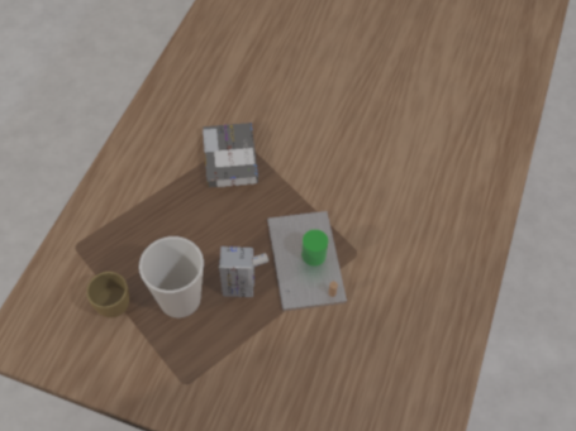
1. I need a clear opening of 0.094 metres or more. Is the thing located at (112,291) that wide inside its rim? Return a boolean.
False
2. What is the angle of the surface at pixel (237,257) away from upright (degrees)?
~90 deg
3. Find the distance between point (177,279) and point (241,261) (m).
~0.135 metres
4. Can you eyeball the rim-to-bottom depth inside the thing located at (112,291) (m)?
~0.041 metres
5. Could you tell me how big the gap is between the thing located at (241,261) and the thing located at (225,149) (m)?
~0.172 metres
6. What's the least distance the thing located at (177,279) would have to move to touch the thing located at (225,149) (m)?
~0.176 metres
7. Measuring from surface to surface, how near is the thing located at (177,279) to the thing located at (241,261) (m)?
~0.024 metres
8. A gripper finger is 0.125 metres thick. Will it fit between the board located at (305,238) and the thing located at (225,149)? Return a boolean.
False
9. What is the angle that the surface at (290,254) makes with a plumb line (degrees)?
~90 deg
